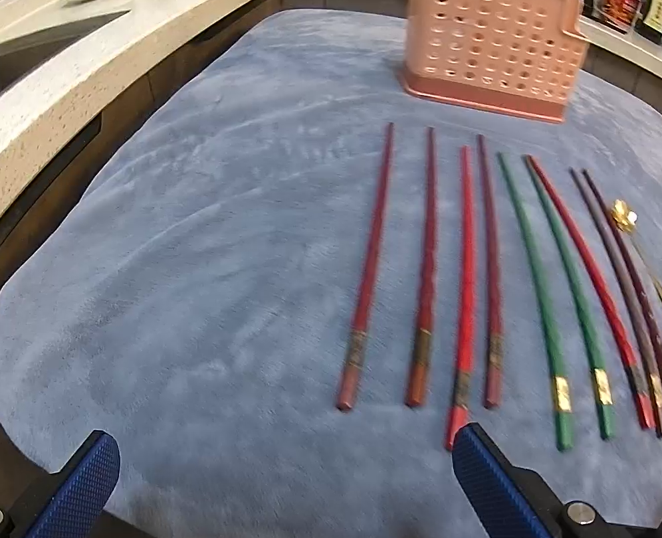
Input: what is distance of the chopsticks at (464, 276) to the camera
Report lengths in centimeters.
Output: 23.2 cm
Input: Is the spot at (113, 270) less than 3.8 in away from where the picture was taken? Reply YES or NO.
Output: NO
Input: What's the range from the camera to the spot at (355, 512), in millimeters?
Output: 151 mm
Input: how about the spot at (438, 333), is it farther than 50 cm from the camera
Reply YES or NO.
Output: NO
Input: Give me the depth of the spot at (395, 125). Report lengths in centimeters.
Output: 33.2 cm
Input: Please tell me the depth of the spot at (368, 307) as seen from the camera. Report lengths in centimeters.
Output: 21.5 cm
